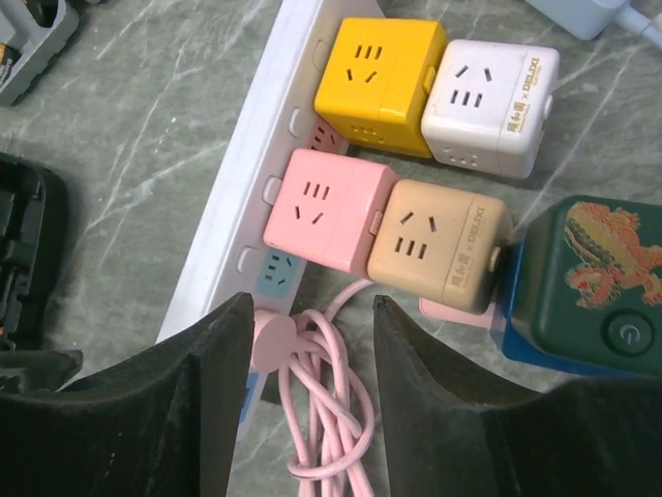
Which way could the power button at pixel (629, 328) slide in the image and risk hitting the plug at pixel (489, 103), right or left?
Left
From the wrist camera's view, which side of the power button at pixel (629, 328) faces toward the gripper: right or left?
Left
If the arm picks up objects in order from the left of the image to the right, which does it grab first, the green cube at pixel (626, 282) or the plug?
The plug
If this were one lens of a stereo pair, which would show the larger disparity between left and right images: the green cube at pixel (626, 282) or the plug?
The green cube
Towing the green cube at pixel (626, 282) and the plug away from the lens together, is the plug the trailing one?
No
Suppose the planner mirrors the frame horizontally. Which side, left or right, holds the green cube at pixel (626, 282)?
Left
